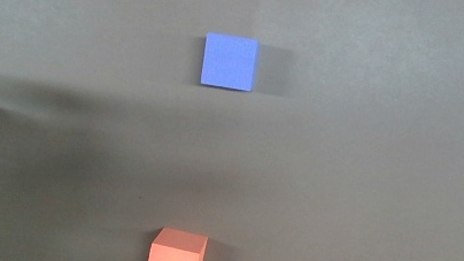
<question>Set the gripper width for the blue block located at 231,55: how wide is it? Use a full sentence.</question>
<answer>The blue block located at 231,55 has a width of 6.0 cm.</answer>
<question>the depth at the blue block located at 231,55? Use a full sentence.</question>
<answer>The blue block located at 231,55 has a depth from the camera of 51.8 cm.</answer>
